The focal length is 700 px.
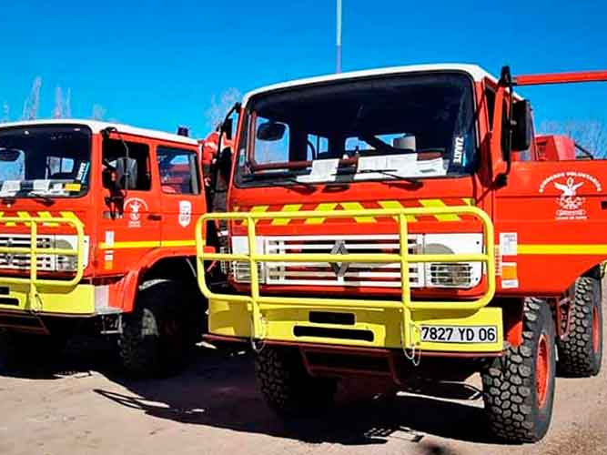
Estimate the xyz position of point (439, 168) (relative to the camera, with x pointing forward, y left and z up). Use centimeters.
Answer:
(461, -89, 39)

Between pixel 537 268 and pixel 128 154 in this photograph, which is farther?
pixel 128 154

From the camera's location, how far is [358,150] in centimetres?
505

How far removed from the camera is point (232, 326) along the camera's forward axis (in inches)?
194

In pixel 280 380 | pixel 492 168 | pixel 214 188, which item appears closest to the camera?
pixel 492 168

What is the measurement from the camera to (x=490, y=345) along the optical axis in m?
4.14

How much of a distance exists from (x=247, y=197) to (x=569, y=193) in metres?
2.24

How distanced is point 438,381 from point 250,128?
2356 millimetres

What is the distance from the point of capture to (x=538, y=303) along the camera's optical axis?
4.96 m

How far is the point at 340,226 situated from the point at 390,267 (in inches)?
17.6

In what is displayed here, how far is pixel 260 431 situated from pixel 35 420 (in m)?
1.86

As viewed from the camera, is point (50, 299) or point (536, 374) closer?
point (536, 374)

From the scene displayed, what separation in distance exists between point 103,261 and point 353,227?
3.20m

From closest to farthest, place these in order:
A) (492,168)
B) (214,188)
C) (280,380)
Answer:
(492,168), (280,380), (214,188)

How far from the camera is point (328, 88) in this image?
5179mm

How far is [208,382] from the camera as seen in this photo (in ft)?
23.4

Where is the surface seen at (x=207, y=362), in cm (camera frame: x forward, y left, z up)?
(822, 112, -158)

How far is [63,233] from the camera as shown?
6.77 metres

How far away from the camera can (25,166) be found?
7.31 m

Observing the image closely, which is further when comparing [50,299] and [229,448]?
[50,299]

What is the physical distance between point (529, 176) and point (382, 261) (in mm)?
1147

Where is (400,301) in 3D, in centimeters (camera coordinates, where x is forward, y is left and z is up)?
(434, -60, -46)

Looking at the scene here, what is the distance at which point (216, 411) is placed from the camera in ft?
19.6
